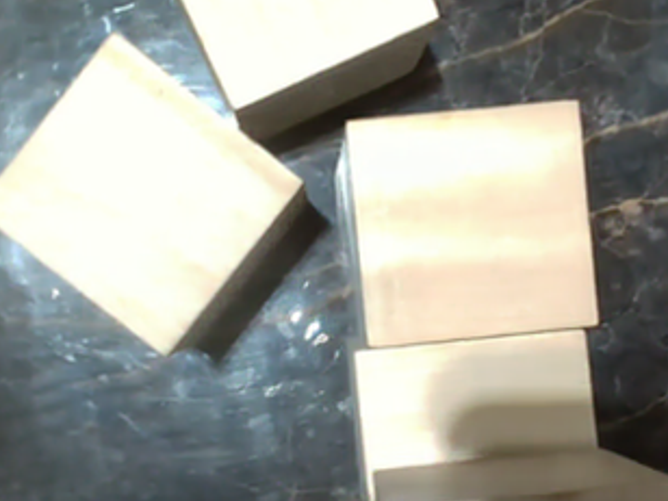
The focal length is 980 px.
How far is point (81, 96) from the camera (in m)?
0.245
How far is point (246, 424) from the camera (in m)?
0.307
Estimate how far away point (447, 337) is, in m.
0.251
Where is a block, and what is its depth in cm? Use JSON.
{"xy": [148, 202], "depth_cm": 24.7}
